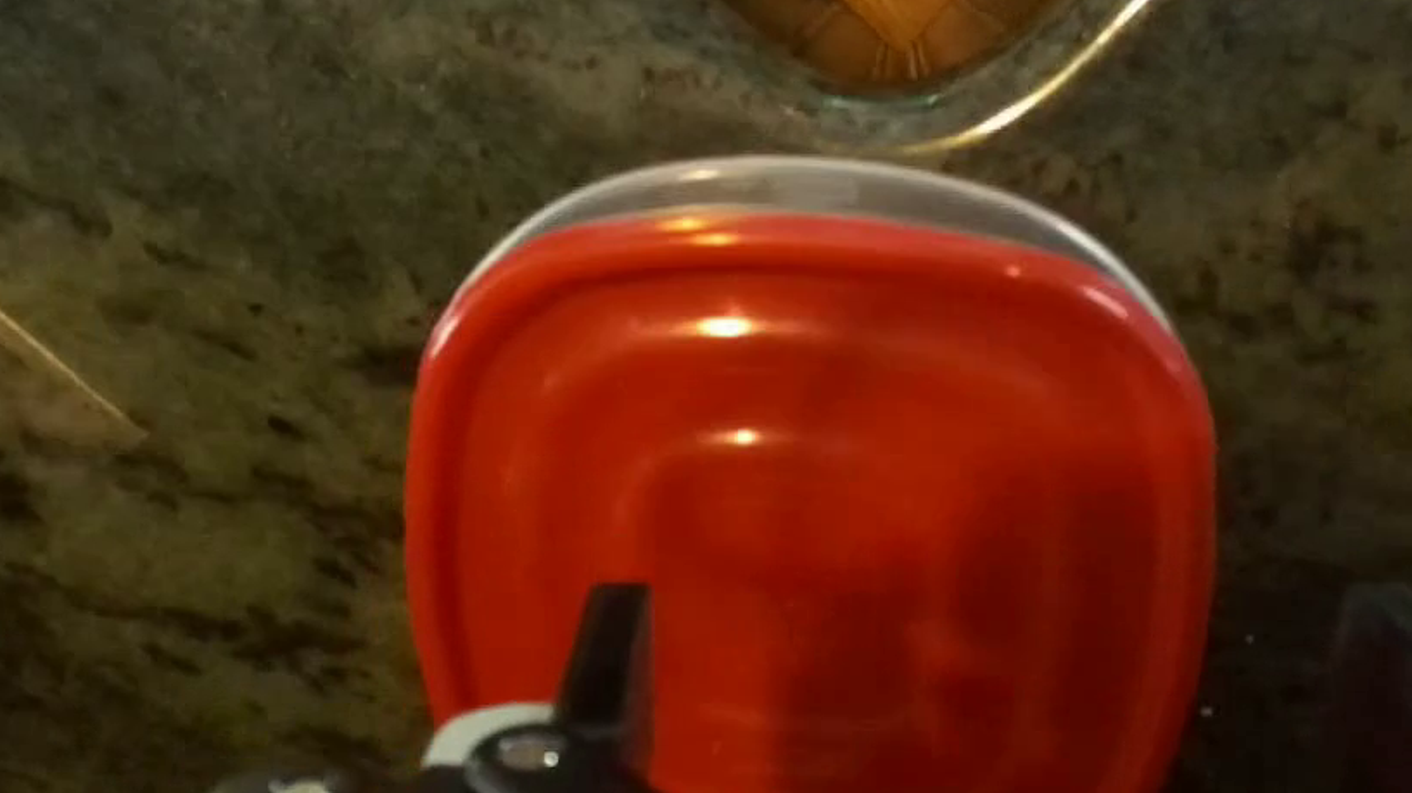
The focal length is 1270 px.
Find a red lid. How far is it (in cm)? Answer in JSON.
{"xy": [842, 424], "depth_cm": 22.9}
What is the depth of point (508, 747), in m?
0.115
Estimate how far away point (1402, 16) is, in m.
0.278
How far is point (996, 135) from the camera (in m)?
0.298
